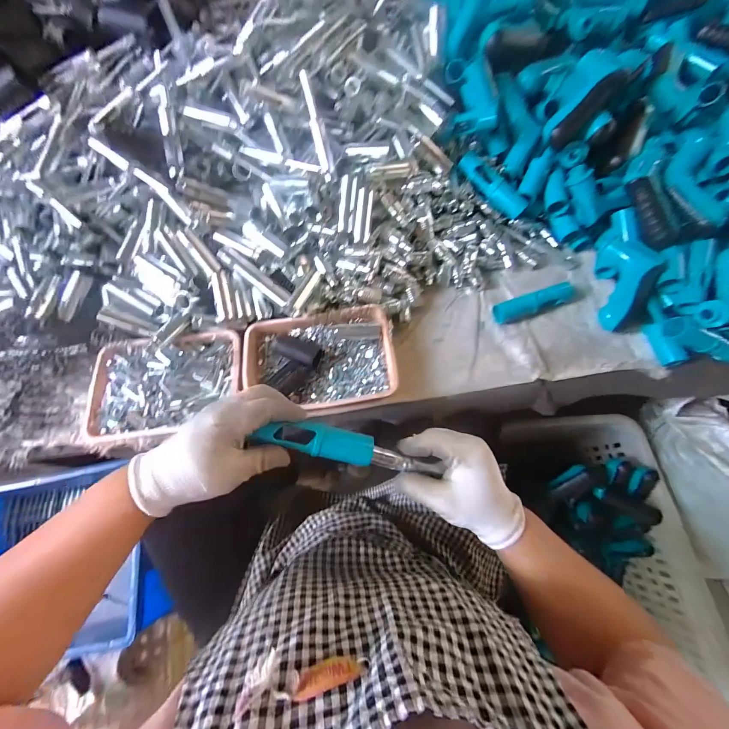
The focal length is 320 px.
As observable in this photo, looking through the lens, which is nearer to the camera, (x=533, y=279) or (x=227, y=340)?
(x=227, y=340)

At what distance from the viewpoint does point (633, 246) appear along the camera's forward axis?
467 mm

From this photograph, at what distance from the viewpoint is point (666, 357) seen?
1.453ft

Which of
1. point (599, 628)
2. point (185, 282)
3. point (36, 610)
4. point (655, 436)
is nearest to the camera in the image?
point (36, 610)

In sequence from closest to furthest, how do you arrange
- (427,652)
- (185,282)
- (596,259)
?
(427,652) < (185,282) < (596,259)

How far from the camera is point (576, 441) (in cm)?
87.5

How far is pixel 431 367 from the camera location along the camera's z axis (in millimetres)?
480

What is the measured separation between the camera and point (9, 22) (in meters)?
0.397

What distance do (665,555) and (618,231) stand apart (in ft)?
2.046

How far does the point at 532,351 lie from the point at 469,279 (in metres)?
0.149

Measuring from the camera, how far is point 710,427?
0.534 metres

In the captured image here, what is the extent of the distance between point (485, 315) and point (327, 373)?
0.260 metres

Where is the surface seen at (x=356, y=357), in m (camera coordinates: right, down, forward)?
(-0.011, -0.011, 0.461)

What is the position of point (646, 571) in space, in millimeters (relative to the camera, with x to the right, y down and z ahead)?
(614, 450, 698)

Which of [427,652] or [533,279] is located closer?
[427,652]

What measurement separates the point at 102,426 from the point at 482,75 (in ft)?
2.359

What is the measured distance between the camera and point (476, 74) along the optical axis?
1.523ft

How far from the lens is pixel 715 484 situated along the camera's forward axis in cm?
56.9

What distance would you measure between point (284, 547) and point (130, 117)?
632 mm

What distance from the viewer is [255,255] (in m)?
0.457

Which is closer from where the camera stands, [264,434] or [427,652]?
[427,652]

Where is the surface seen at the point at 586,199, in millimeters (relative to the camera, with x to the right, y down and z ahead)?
(338, -251, 488)

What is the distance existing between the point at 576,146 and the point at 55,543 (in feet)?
2.486
